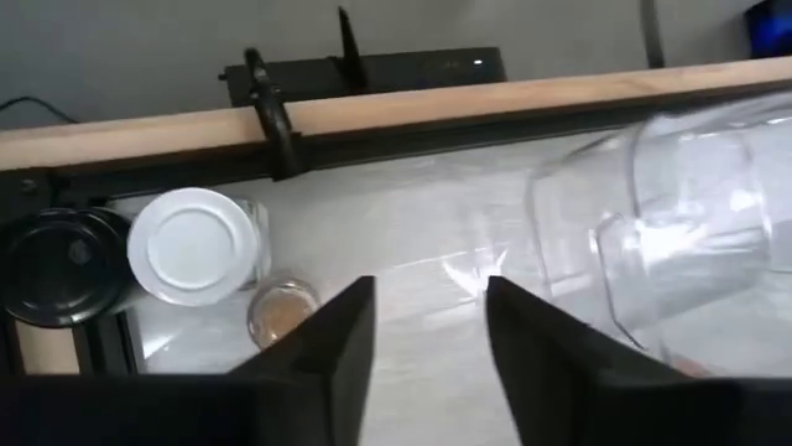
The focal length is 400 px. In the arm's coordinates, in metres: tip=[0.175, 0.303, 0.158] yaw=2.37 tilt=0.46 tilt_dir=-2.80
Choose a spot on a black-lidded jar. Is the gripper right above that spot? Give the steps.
Black-lidded jar: pixel (63, 265)
Spot straight below the gripper: (362, 269)
Gap right in the image ≈ -0.122 m
Gap up in the image ≈ 0.007 m
Image right, in the arm's axes = (cos(yaw), sin(yaw)) = (cos(2.37), sin(2.37)) = (-0.717, 0.697)
Image up, in the arm's axes = (-sin(yaw), cos(yaw)) = (-0.697, -0.717)
Move = gap right * image right + gap up * image up = -0.122 * (-0.717, 0.697) + 0.007 * (-0.697, -0.717) = (0.083, -0.090) m
Target = tip + move = (0.175, 0.303) + (0.083, -0.090) = (0.258, 0.213) m
Distance to move = sqrt(0.083^2 + (-0.090)^2) = 0.122 m
Lined up (within 0.02 m)? 0.122 >= 0.02, so no
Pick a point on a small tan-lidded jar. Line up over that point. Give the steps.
Small tan-lidded jar: pixel (284, 311)
Spot straight below the gripper: (362, 269)
Gap right in the image ≈ -0.051 m
Gap up in the image ≈ -0.024 m
Image right, in the arm's axes = (cos(yaw), sin(yaw)) = (cos(2.37), sin(2.37)) = (-0.717, 0.697)
Image up, in the arm's axes = (-sin(yaw), cos(yaw)) = (-0.697, -0.717)
Move = gap right * image right + gap up * image up = -0.051 * (-0.717, 0.697) + (-0.024) * (-0.697, -0.717) = (0.053, -0.018) m
Target = tip + move = (0.175, 0.303) + (0.053, -0.018) = (0.228, 0.285) m
Distance to move = sqrt(0.053^2 + (-0.018)^2) = 0.056 m
Already lined up (within 0.02 m)? 0.056 >= 0.02, so no
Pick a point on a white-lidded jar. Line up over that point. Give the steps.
White-lidded jar: pixel (196, 244)
Spot straight below the gripper: (362, 269)
Gap right in the image ≈ -0.074 m
Gap up in the image ≈ 0.014 m
Image right, in the arm's axes = (cos(yaw), sin(yaw)) = (cos(2.37), sin(2.37)) = (-0.717, 0.697)
Image up, in the arm's axes = (-sin(yaw), cos(yaw)) = (-0.697, -0.717)
Move = gap right * image right + gap up * image up = -0.074 * (-0.717, 0.697) + 0.014 * (-0.697, -0.717) = (0.043, -0.062) m
Target = tip + move = (0.175, 0.303) + (0.043, -0.062) = (0.218, 0.241) m
Distance to move = sqrt(0.043^2 + (-0.062)^2) = 0.075 m
Already lined up (within 0.02 m)? 0.075 >= 0.02, so no
